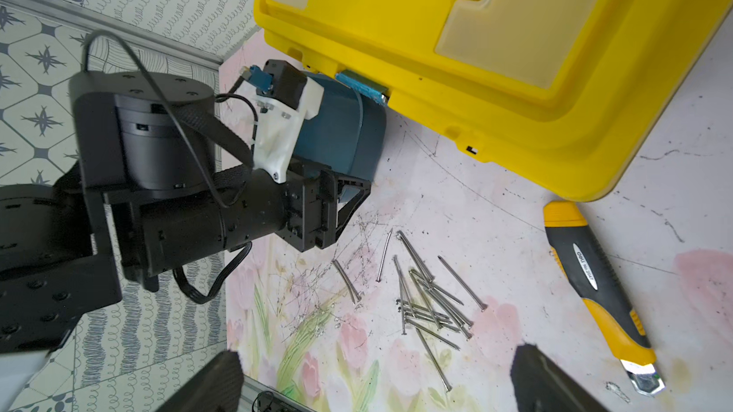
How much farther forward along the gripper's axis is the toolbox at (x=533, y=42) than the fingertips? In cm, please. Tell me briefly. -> About 9.5 centimeters, forward only.
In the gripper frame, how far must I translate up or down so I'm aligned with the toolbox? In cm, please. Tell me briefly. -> Nudge it 8.5 centimeters up.
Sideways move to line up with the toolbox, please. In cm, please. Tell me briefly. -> It's 7.4 centimeters right.
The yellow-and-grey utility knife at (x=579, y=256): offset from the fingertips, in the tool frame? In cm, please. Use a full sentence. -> Move the gripper 17.6 centimeters right, 7.1 centimeters down and 14.6 centimeters forward.
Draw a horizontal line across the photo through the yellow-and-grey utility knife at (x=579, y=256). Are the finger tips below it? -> Yes.
